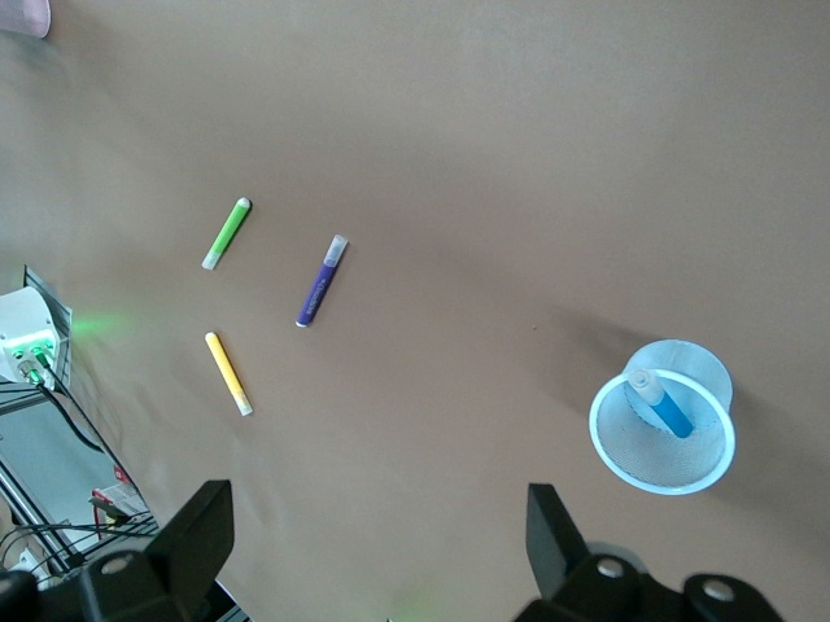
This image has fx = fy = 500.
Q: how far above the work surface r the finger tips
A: The tips are 31.4 centimeters up.
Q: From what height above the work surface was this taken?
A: The camera is at 42.8 centimeters.
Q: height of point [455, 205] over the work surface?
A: It's 0.0 centimeters up.
